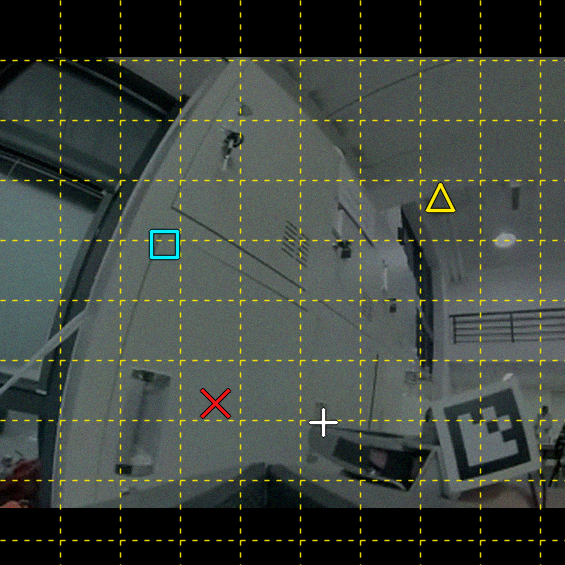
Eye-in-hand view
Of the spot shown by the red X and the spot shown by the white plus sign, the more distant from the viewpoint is the spot shown by the white plus sign.
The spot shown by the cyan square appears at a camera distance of 25.2 cm.
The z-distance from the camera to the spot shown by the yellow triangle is 441.0 cm.
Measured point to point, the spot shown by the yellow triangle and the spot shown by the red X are 550.7 cm apart.
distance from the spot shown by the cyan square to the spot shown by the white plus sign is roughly 38.4 cm
